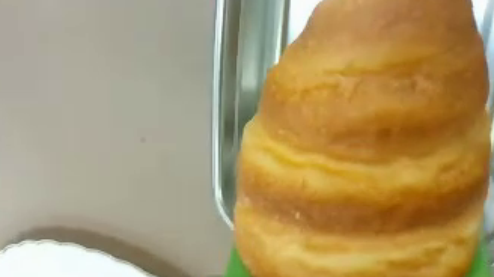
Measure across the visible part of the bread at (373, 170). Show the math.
Physical size ~ 5.3 cm
Edges: (238, 159), (487, 180)
Size in pixels = sqrt((487 - 238)**2 + (180 - 159)**2) = 250 px
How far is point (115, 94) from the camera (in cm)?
26.7
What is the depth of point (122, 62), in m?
0.259
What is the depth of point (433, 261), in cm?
10.5
